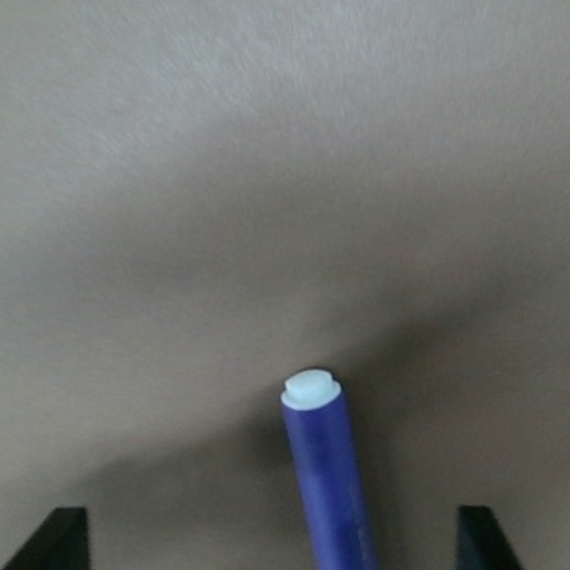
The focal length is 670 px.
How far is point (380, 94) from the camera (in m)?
0.157
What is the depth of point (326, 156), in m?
0.160
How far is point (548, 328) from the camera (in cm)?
16.8
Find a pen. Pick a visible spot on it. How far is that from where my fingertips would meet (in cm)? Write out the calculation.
Where the fingertips would meet: at (273, 526), depth ≈ 16.4 cm
Pen: at (338, 543), depth ≈ 16.9 cm
Forward = object depth − fingertip depth = 16.9 − 16.4 = 0.5 cm
Right of the fingertips ≈ 1.6 cm
Down from the fingertips ≈ 0.6 cm
Straight-line distance = √(forward² + right² + down²) = √(0.5² + 1.6² + 0.6²) = 1.8 cm
